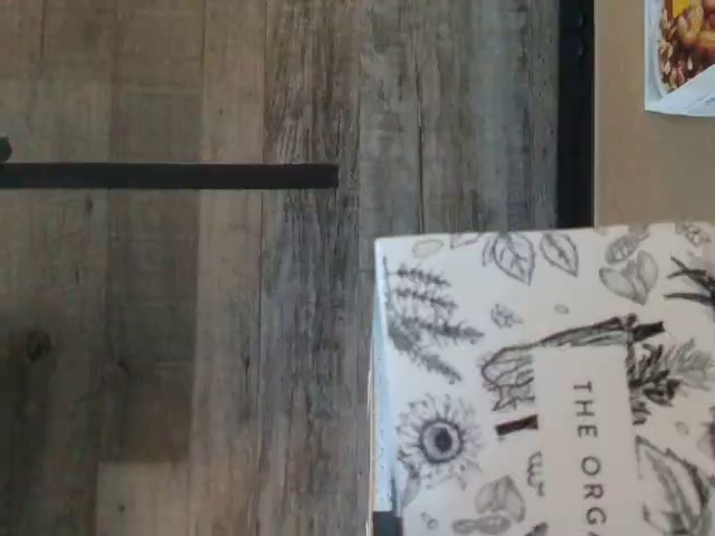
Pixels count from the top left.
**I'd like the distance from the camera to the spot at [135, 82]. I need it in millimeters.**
506 mm

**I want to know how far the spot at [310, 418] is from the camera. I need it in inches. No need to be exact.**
19 in

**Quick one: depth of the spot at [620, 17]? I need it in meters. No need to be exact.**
0.46 m

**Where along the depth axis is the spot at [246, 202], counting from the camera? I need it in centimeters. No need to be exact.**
50 cm

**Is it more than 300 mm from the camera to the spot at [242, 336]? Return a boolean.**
true

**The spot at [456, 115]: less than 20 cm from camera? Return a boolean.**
false

